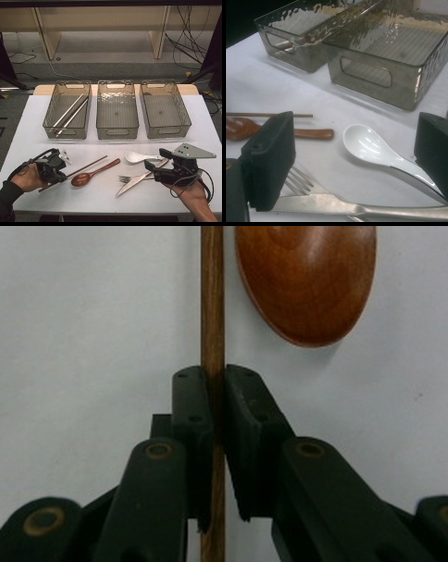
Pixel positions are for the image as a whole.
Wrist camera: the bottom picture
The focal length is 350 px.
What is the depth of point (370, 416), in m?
0.118
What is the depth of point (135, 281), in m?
0.115
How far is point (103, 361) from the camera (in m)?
0.116
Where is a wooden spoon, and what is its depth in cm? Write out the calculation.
Position in the image: (305, 260)
Edge pixels: (238, 262), (374, 262)
Span in pixels = 374 - 238 = 136 px
True span: about 4.0 cm
Depth = focal length * true span / span in pixels = 350 * 4.0 / 136 = 10.3 cm
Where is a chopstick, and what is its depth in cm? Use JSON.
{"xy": [211, 274], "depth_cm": 9.5}
